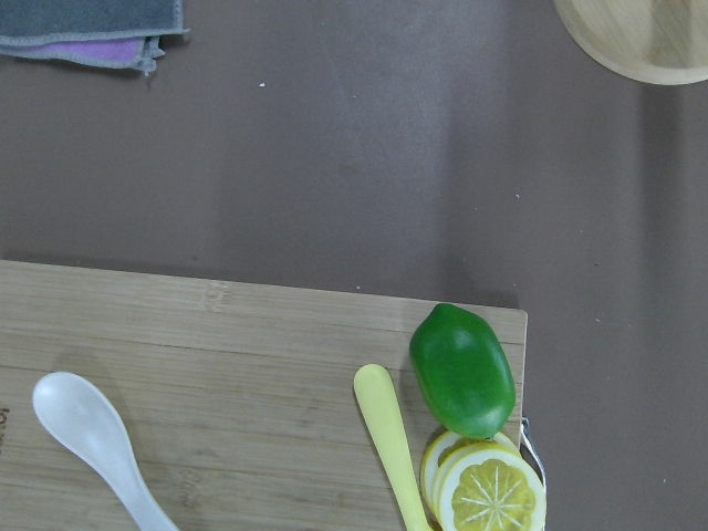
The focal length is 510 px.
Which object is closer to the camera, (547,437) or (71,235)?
(547,437)

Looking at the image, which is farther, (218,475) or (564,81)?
(564,81)

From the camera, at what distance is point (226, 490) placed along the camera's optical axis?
0.968ft

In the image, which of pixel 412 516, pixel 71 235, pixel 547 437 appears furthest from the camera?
pixel 71 235

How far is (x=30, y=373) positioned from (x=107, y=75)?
0.198 m

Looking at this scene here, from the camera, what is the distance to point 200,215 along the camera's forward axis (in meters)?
0.331

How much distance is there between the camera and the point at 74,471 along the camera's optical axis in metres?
0.299

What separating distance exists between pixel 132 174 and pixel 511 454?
28.9 centimetres

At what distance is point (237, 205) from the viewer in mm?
332

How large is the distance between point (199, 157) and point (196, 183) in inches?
0.68

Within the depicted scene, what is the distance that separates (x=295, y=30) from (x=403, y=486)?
0.971ft

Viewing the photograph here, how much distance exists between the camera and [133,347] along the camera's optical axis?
307 mm

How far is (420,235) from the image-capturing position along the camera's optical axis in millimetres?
327

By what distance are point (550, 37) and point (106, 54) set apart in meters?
0.295

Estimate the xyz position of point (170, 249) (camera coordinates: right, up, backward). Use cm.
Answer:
(-11.9, 0.9, -32.9)

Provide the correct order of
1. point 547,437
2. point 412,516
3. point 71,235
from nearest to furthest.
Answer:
point 412,516
point 547,437
point 71,235

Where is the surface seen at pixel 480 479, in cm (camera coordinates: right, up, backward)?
(6.8, -11.7, -27.7)

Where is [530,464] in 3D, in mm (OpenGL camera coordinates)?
(104, -119, -304)

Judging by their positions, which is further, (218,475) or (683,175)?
(683,175)

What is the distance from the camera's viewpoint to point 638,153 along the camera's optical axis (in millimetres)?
330

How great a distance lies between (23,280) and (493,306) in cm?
29.1

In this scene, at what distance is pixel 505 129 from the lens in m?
0.334

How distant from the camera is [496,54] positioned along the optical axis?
0.341m
